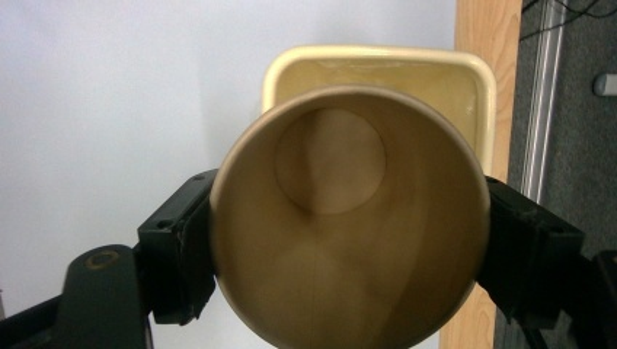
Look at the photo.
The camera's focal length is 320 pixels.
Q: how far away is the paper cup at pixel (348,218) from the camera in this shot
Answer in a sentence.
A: From the viewpoint of this photo, the paper cup at pixel (348,218) is 16.1 centimetres away.
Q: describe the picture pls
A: A black gripper holds a round brown cup, seen from above, over a pale yellow container on a white table with a wood-look edge.
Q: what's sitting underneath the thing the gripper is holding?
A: a pale yellow, rounded-corner container
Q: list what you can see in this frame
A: brown cup, black gripper fingers, yellow container, white tabletop with wood edge, dark carpet, cables
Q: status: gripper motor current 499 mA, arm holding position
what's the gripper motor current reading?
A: The gripper motor current is 499 mA.
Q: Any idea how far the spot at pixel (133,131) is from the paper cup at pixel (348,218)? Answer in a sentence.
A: A string stretched from the spot at pixel (133,131) to the paper cup at pixel (348,218) would measure 26.5 centimetres.
